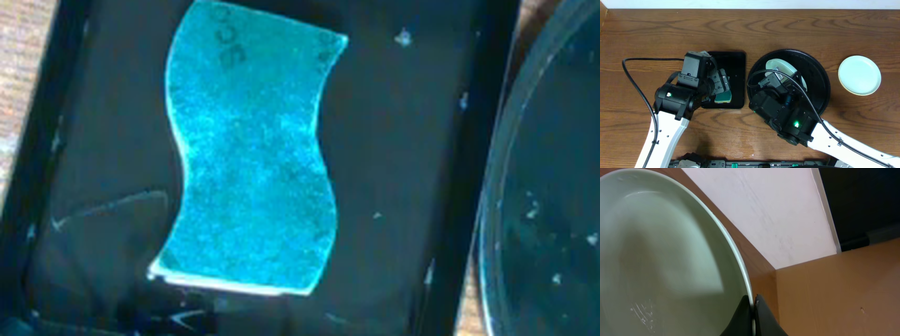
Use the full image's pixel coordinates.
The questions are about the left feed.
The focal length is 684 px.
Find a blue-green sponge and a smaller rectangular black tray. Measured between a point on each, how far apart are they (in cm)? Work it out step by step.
Blue-green sponge: at (255, 145), depth ≈ 30.2 cm
Smaller rectangular black tray: at (418, 95), depth ≈ 33.1 cm
Difference across the image ≈ 7.7 cm
Depth difference = 33.1 - 30.2 = 2.9 cm
Distance = √(difference across the image² + depth difference²) = √(7.7² + 2.9²) = 8.2 cm
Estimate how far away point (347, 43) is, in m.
0.32
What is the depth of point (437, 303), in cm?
32.1
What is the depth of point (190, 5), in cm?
30.2
